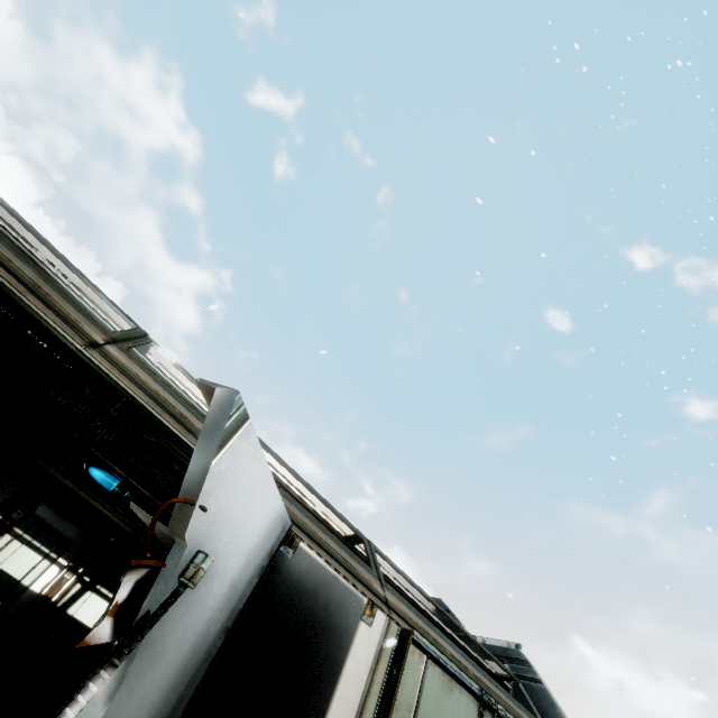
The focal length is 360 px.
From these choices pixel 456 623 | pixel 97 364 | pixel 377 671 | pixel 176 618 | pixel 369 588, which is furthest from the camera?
pixel 456 623

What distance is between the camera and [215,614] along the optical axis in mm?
2191

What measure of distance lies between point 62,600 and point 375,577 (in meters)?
8.07

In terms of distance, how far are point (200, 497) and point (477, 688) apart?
3479 millimetres

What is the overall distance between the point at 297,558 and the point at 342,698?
1.06 metres

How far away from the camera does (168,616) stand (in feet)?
6.01

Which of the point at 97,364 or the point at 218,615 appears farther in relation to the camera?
the point at 97,364

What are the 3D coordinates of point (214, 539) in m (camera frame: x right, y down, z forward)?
(-0.83, 1.03, 2.06)

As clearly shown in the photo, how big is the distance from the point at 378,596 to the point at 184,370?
3.10m

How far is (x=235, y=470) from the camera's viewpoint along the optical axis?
6.93 ft

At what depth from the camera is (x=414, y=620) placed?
3883mm

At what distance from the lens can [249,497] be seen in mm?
2297

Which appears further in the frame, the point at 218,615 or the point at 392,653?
the point at 392,653

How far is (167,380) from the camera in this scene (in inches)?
168

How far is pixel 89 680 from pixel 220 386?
4.52ft

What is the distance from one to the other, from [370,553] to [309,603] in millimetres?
1630

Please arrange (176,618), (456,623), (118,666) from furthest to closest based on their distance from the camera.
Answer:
(456,623) > (176,618) > (118,666)

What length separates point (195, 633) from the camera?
205cm

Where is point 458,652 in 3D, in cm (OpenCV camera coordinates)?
(117, 347, 424)

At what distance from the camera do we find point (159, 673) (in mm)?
1848

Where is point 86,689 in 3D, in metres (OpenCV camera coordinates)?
(-1.09, 1.33, 1.44)

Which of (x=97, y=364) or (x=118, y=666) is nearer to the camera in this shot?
(x=118, y=666)

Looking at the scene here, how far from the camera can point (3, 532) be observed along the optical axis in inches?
297
